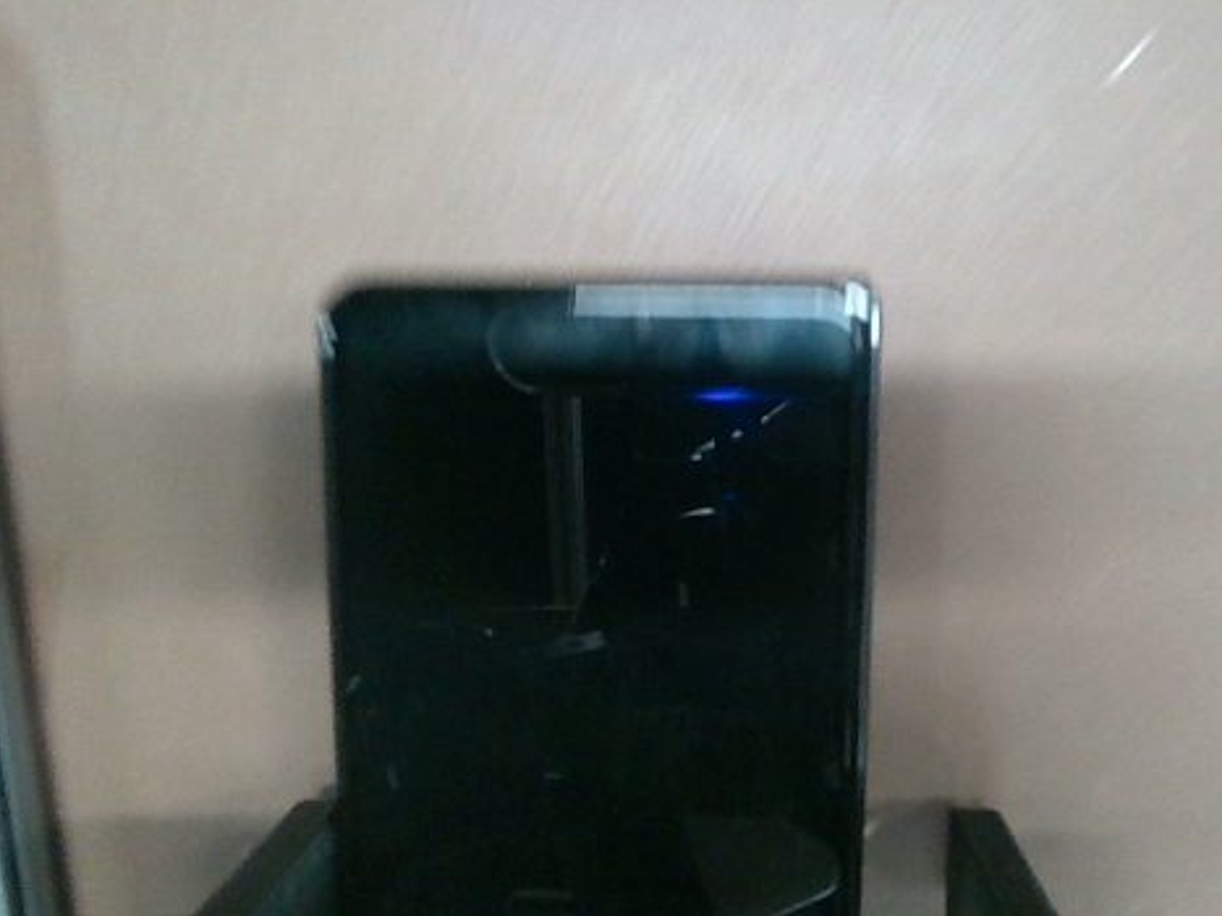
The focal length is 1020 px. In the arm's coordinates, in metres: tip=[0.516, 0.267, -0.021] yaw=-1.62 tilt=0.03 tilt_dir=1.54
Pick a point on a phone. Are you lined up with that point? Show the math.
Phone: pixel (597, 618)
Where the gripper would land: (662, 830)
Offset right in the image ≈ -0.005 m
Offset up in the image ≈ 0.043 m
Image right, in the arm's axes = (cos(yaw), sin(yaw)) = (cos(-1.62), sin(-1.62)) = (-0.049, -0.999)
Image up, in the arm's axes = (-sin(yaw), cos(yaw)) = (0.999, -0.049)
Move = offset right · image right + offset up · image up = -0.005 · (-0.049, -0.999) + 0.043 · (0.999, -0.049) = (0.043, 0.003) m
Goal = tip + move = (0.516, 0.267) + (0.043, 0.003) = (0.559, 0.270) m
Distance to move = √(0.043² + 0.003²) = 0.043 m
Lined up (within 0.02 m)? 0.043 ≥ 0.02, so no
